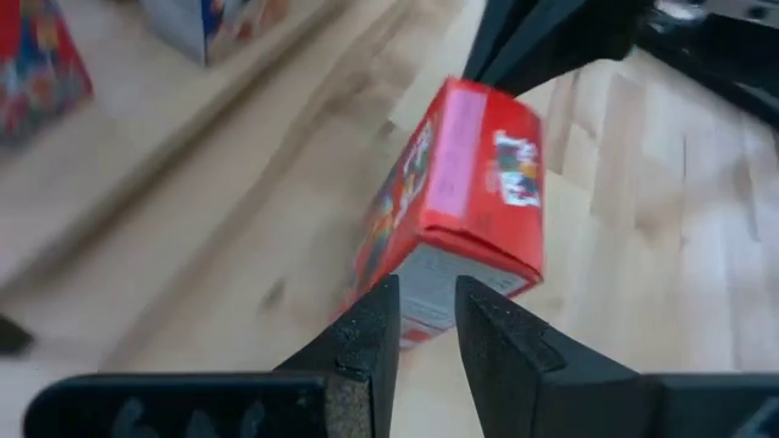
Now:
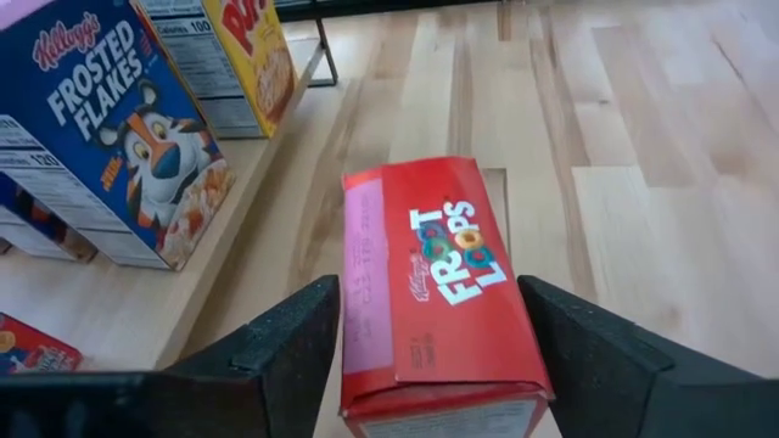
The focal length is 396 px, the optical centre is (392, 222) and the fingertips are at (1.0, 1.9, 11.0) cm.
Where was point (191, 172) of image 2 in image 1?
out of view
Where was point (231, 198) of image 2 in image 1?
[276, 32]
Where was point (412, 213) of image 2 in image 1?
[498, 132]
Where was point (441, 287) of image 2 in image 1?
[503, 189]
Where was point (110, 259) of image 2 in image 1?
[145, 17]
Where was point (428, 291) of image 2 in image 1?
[495, 187]
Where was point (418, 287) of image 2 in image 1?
[490, 181]
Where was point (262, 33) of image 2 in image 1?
out of view
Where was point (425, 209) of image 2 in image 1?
[508, 135]
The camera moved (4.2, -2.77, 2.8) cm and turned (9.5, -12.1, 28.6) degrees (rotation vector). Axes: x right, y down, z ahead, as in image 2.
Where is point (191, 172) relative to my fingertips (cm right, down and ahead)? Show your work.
In image 1: out of view, so can't triangulate
Estimated depth ≈ 21.0 cm
Right of the camera = (x - centre x) · depth / focal length = (191 - 392) · 21.0 / 396 = -10.7 cm
Down from the camera = (y - centre y) · depth / focal length = (172 - 222) · 21.0 / 396 = -2.7 cm
Offset = (right, down, depth) - fingertips = (-10.7, -2.7, 21.0) - (1.0, 1.9, 11.0) = (-11.7, -4.6, 10.0) cm
Between the fingers? no
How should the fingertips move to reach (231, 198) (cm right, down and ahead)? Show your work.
In image 1: (276, 32)
Lens distortion: small
With the camera's turn undone = (276, 32) rotated by (-9.5, 12.1, -28.6) degrees = (310, 163)
Shift in x = 310 - 231 = 79 px
Pixels from centre = 310 - 392 = -82 px
Depth = (focal length · move right - pixels from centre · move ahead) / shift = (396 · 4.2 - (-82) · 2.8) / 79 = (1663.2 - (-229.6)) / 79 = 1892.8 / 79 = 24.0 cm
Right of the camera = (x - centre x) · depth / focal length = (231 - 392) · 24.0 / 396 = -9.8 cm
Down from the camera = (y - centre y) · depth / focal length = (198 - 222) · 24.0 / 396 = -1.5 cm
Offset = (right, down, depth) - fingertips = (-9.8, -1.5, 24.0) - (1.0, 1.9, 11.0) = (-10.8, -3.4, 13.0) cm
Between the fingers? no
